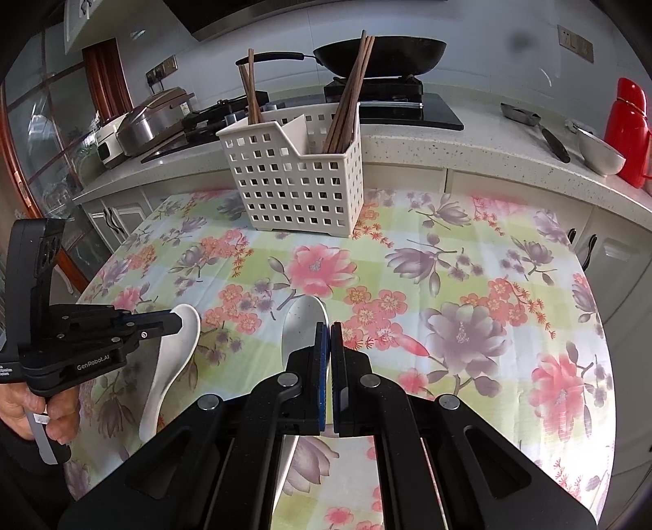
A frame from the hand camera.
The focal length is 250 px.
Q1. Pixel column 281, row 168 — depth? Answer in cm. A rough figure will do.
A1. 25

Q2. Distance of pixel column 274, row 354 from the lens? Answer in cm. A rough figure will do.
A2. 21

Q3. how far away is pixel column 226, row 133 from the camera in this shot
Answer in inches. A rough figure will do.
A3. 9

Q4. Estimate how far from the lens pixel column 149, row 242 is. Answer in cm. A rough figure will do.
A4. 38

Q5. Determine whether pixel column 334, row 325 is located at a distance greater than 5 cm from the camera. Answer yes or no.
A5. yes

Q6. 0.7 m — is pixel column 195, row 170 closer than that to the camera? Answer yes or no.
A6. yes

